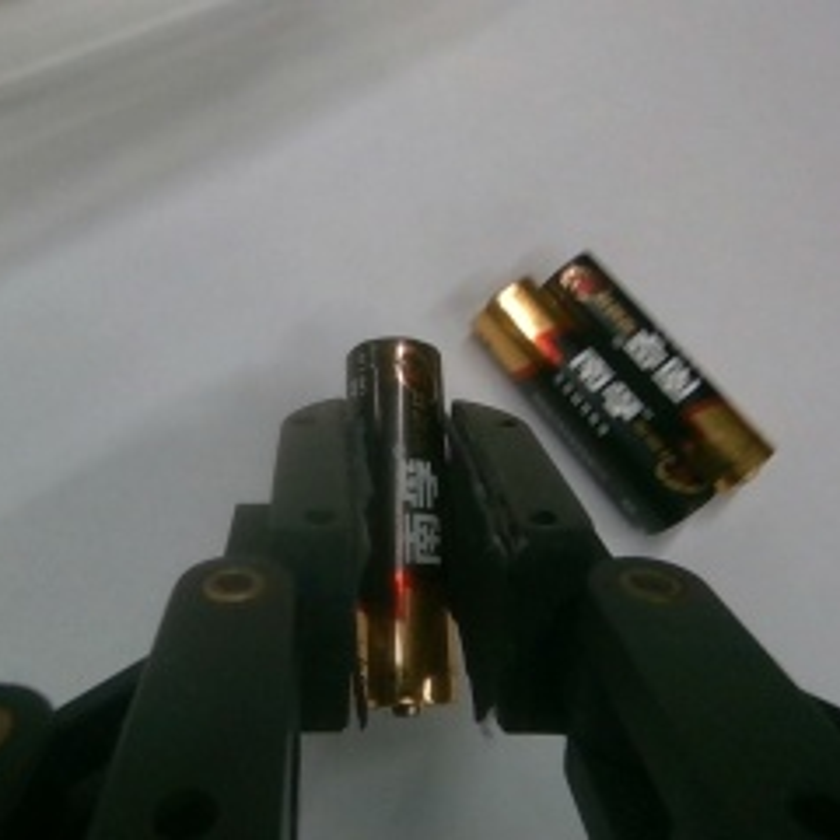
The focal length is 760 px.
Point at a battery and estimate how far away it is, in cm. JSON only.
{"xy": [393, 379], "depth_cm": 9.8}
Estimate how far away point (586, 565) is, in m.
0.073
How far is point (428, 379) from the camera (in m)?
0.099
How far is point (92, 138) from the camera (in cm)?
14.5
